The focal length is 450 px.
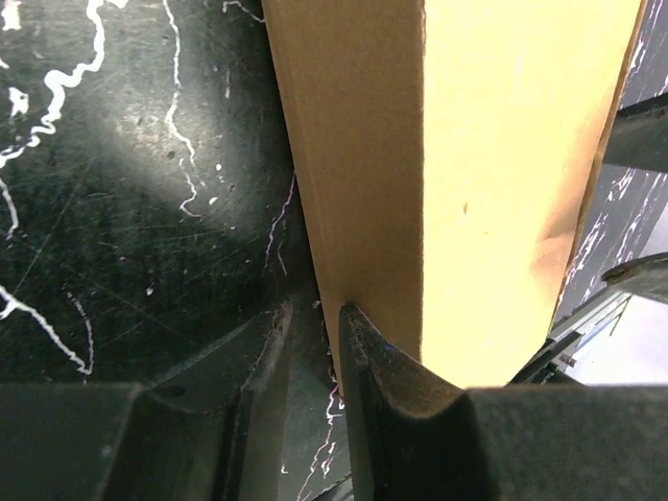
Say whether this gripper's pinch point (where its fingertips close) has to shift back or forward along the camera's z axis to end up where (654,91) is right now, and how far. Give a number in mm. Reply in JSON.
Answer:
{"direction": "forward", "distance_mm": 189}

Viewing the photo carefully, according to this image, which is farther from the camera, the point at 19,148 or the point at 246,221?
the point at 246,221

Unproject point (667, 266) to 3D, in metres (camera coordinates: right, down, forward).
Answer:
(0.101, 0.005, 0.138)

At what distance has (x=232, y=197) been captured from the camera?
124mm

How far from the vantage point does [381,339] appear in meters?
0.105

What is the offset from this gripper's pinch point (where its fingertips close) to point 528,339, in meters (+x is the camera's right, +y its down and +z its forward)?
(0.091, 0.019, 0.047)

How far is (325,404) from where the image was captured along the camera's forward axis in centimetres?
20.8

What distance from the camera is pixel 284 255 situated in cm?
14.8

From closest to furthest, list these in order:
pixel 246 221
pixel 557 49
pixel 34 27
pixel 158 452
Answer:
pixel 158 452 < pixel 34 27 < pixel 557 49 < pixel 246 221

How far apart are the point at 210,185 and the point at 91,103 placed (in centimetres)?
3.5

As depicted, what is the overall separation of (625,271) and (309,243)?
0.331ft

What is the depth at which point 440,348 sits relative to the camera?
0.441ft

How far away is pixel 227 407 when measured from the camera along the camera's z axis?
6.1 cm

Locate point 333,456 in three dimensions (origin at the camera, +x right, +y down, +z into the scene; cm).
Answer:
(0.0, 11.0, 24.0)

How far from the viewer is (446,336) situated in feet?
0.439

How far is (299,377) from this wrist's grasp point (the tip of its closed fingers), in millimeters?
49

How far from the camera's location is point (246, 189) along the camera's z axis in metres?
0.126

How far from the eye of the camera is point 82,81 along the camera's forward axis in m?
0.087

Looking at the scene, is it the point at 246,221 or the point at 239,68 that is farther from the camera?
the point at 246,221

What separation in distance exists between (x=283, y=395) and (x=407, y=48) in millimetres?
96

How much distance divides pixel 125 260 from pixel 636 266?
0.149 m

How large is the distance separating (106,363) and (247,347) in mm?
48

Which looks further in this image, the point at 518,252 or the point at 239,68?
the point at 518,252

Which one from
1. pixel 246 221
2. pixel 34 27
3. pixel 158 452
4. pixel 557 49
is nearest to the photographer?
pixel 158 452

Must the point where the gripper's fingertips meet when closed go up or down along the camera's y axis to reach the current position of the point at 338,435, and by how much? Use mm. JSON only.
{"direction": "down", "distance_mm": 77}

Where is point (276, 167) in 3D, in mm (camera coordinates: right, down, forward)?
(-17, -24, 130)

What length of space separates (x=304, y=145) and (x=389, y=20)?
4.8cm
